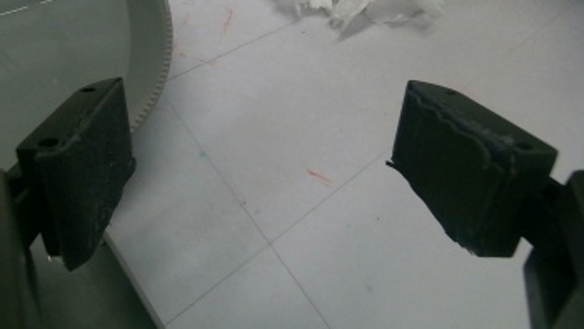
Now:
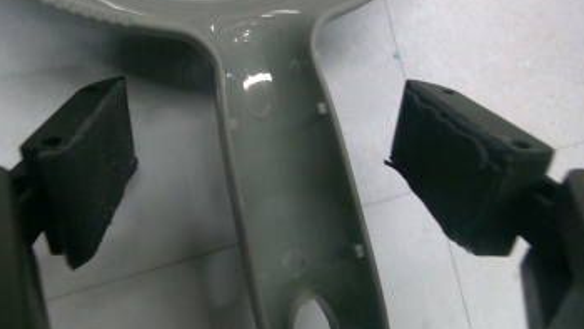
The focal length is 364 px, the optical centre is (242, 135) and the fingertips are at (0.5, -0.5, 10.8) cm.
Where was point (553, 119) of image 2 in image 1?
[348, 148]
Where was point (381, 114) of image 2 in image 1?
[204, 205]
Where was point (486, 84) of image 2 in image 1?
[285, 145]
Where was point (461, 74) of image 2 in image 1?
[262, 147]
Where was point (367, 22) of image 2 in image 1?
[169, 138]
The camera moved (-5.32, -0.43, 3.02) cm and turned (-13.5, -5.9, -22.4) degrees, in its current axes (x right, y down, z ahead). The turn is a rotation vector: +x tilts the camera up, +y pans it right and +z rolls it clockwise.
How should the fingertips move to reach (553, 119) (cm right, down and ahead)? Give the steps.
Match in image 1: (348, 148)
Lens distortion: small
Corrected for the turn = (348, 148) rotated by (13.5, 5.9, 22.4) degrees = (393, 111)
Disparity in x = 393 - 553 = -160 px
Pixels from centre = 393 - 242 = 151 px
Depth = (focal length × move right - pixels from centre × move ahead) / disparity = (364 × (-5.32) - 151 × 3.02) / (-160) = (-1936.48 - 456.02) / (-160) = -2392.5 / (-160) = 15.0 cm
Right of the camera ≈ 13.0 cm
Down from the camera ≈ -0.7 cm
Offset = (right, down, depth) - fingertips = (13.0, -0.7, 15.0) - (0.5, -0.5, 10.8) = (12.5, -0.2, 4.2) cm
If I closed now, would that point be between the fingertips? no
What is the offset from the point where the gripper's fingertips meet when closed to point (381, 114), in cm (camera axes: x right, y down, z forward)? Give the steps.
Match in image 1: (204, 205)
Lens distortion: small
Corrected for the turn = (204, 205) rotated by (13.5, 5.9, 22.4) degrees = (234, 108)
Disparity in x = 234 - 381 = -147 px
Pixels from centre = 234 - 242 = -8 px
Depth = (focal length × move right - pixels from centre × move ahead) / disparity = (364 × (-5.32) - (-8) × 3.02) / (-147) = (-1936.48 - (-24.16)) / (-147) = -1912.32 / (-147) = 13.0 cm
Right of the camera = (x - centre x) × depth / focal length = (381 - 242) × 13.0 / 364 = 5.0 cm
Down from the camera = (y - centre y) × depth / focal length = (114 - 135) × 13.0 / 364 = -0.8 cm
Offset = (right, down, depth) - fingertips = (5.0, -0.8, 13.0) - (0.5, -0.5, 10.8) = (4.5, -0.3, 2.2) cm
If I closed now, would that point be between the fingertips? no
